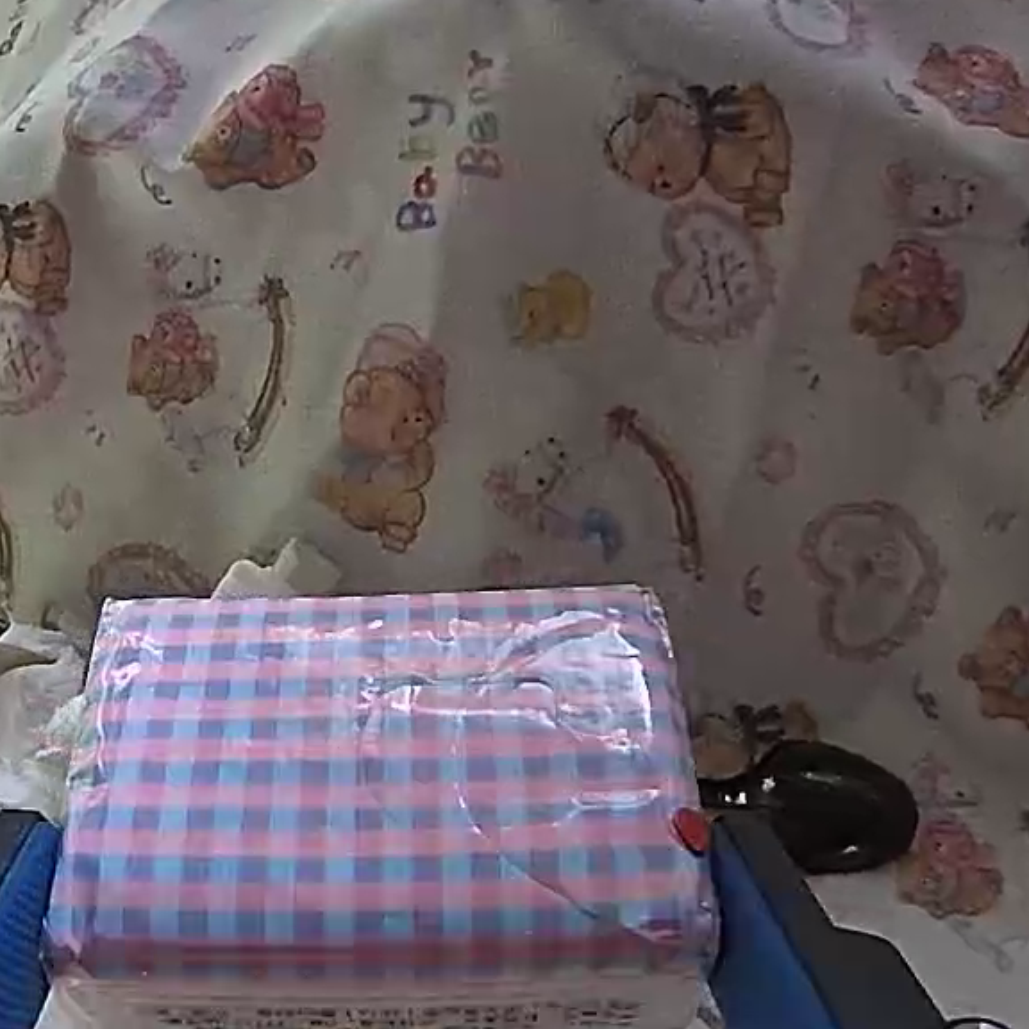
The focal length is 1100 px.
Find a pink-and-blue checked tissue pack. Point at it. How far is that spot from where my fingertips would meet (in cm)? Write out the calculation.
Where the fingertips would meet: at (389, 840), depth ~ 12.9 cm
Pink-and-blue checked tissue pack: at (397, 815), depth ~ 11.4 cm
Forward = object depth - fingertip depth = 11.4 - 12.9 = -1.5 cm
Right of the fingertips ~ 0.1 cm
Down from the fingertips ~ -0.7 cm
Total distance = sqrt(forward**2 + right**2 + down**2) = sqrt((-1.5)**2 + 0.1**2 + (-0.7)**2) = 1.7 cm
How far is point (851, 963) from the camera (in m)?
0.082
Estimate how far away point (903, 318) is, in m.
0.205
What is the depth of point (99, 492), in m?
0.266
